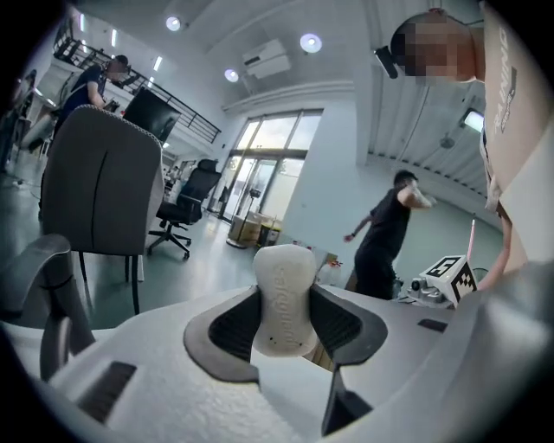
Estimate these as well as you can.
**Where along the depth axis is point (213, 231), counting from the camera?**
about 2.58 meters

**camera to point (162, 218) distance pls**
about 1.00 meters

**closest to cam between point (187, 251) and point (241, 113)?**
point (187, 251)

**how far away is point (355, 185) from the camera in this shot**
about 2.33 meters

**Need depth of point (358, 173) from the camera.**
about 2.32 meters

